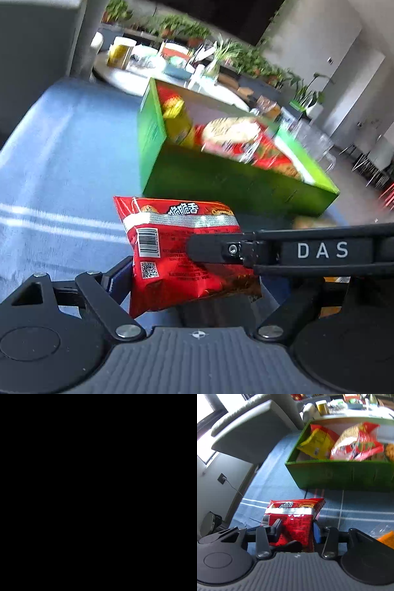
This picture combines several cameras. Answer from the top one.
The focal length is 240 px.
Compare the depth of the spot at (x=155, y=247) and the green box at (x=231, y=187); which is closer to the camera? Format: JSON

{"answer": "spot at (x=155, y=247)"}

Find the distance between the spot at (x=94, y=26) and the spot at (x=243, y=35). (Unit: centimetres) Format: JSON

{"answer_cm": 243.1}

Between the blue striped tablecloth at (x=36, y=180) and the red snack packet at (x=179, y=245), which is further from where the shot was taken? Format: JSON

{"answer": "blue striped tablecloth"}

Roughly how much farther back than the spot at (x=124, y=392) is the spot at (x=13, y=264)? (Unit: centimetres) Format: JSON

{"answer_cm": 8.9}

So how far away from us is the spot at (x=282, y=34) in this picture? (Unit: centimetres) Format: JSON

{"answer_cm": 234.1}

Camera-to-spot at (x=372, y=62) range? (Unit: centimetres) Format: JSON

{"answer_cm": 292.0}

